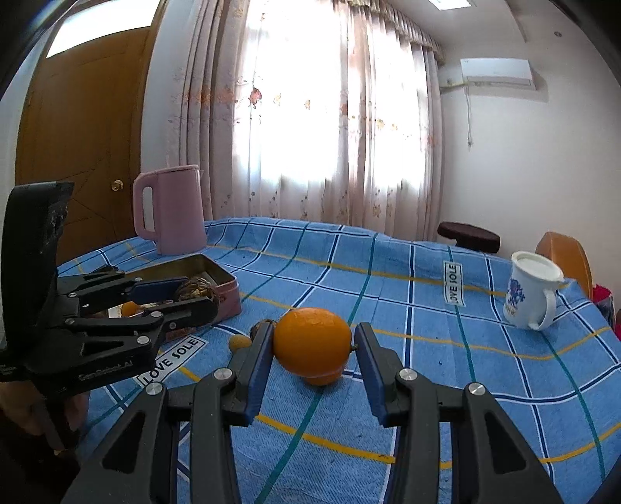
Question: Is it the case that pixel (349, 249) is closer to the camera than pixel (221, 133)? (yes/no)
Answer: yes

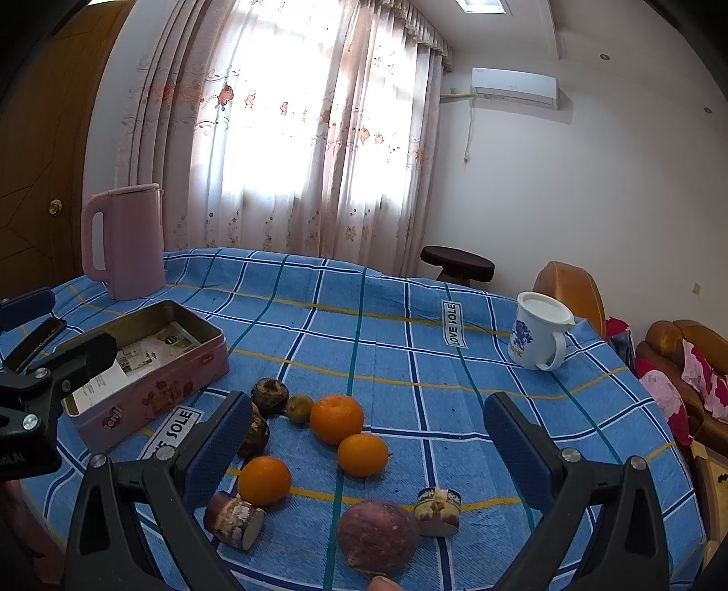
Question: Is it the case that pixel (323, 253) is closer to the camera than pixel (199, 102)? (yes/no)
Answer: no

